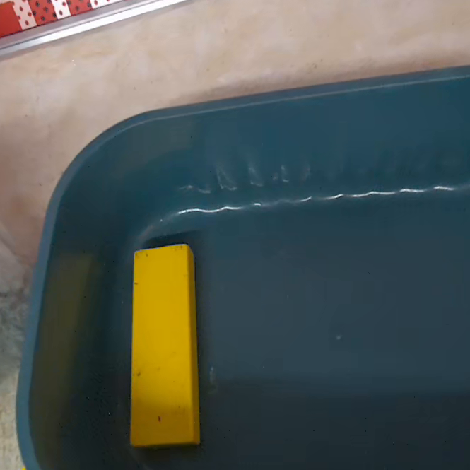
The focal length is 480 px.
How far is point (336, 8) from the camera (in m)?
0.308
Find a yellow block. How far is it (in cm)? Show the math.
Position in the image: (162, 268)
Opposite edges: (164, 247), (164, 444)
Size in the image = 444 - 247 = 197 px
Actual size ≈ 8.9 cm
Distance from the camera = focal length * actual size / size in the image = 480 * 8.9 / 197 = 21.7 cm
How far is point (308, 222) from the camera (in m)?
0.245
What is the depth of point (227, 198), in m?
0.254
